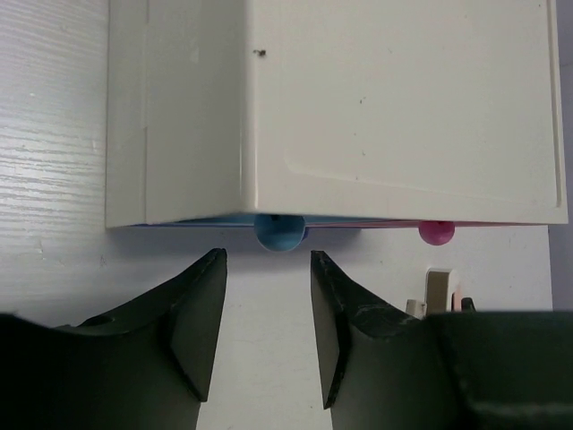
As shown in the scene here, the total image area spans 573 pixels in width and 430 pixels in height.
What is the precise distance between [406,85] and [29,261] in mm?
198

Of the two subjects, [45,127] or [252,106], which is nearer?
[252,106]

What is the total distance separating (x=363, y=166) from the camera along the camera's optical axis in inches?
4.03

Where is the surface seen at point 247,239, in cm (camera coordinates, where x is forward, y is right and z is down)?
(26.4, -2.4, 1.6)

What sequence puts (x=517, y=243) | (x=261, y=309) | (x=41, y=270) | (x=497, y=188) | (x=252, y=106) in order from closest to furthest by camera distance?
(x=252, y=106), (x=497, y=188), (x=41, y=270), (x=261, y=309), (x=517, y=243)

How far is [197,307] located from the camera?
107mm

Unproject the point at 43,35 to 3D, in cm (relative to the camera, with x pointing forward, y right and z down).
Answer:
(19.3, -13.1, -10.2)

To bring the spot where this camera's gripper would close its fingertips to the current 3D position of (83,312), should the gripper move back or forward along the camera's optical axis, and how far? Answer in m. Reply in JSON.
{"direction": "forward", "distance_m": 0.047}

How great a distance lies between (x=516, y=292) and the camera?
557mm

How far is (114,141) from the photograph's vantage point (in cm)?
19.3

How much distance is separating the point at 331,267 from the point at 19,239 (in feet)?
0.541

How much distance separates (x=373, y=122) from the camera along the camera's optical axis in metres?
0.107

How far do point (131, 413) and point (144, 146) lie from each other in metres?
0.106

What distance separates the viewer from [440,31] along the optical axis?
137mm

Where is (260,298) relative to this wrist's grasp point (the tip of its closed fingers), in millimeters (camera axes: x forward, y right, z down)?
(118, -10, 44)

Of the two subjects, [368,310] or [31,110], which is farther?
[31,110]

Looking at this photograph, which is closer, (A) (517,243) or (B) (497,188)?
(B) (497,188)

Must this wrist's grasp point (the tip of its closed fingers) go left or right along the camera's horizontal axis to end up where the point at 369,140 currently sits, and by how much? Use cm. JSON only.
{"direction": "right", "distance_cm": 3.2}

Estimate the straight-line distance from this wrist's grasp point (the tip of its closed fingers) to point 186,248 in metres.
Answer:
0.103

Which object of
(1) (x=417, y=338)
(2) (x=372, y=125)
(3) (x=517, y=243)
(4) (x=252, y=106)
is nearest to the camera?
(1) (x=417, y=338)

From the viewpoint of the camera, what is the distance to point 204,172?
0.095m

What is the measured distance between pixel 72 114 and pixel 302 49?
0.545ft

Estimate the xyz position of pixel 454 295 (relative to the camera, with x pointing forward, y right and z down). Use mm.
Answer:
(395, 198, 87)

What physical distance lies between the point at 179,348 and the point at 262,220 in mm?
56

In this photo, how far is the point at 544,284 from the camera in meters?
0.638

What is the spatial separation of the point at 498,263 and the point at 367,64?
20.80 inches

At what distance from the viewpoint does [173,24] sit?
11.9 centimetres
